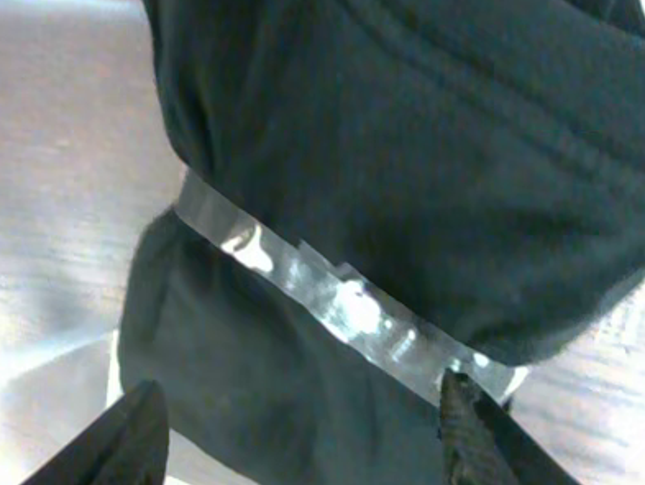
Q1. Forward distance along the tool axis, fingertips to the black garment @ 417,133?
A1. 3.4 centimetres.

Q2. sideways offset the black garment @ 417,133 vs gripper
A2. Right by 2.8 centimetres.

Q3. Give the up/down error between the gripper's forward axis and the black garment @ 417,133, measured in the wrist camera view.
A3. Up by 4.1 centimetres.

